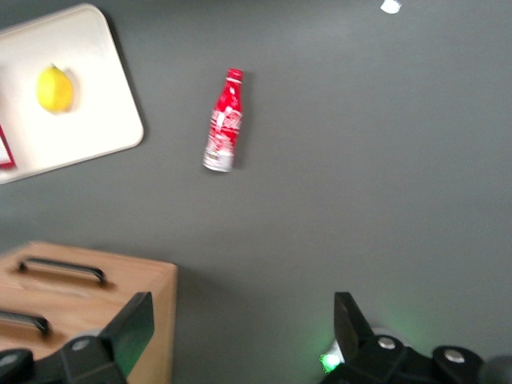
Input: From where this photo was taken, how far away is the tray at (70, 39) in inches?
Output: 23.1 inches
Input: What width must the gripper clear to close on the red bottle at (226, 116) in inches?
Output: 2.2 inches
Input: Can you estimate how long the red bottle at (226, 116) is in inches?
Output: 7.4 inches
Input: What's the real length of the lemon at (56, 91), longest dimension in inches?
Output: 3.3 inches
